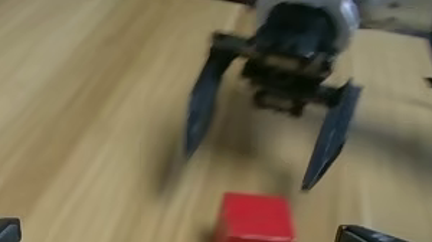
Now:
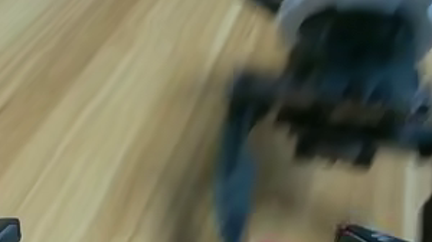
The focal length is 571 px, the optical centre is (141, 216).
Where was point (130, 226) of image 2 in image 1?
out of view
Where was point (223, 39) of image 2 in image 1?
hidden
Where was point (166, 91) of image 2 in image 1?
[142, 177]
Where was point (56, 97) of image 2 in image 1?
[43, 187]
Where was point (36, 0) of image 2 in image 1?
[18, 97]
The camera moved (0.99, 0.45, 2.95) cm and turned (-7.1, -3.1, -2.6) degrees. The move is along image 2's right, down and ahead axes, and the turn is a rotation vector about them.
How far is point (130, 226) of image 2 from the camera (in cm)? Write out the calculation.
Match in image 1: out of view, so can't triangulate
Depth by eye: about 30.3 cm
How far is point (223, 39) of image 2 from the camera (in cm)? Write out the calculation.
Match in image 1: hidden, so can't triangulate
Depth by eye: about 44.6 cm
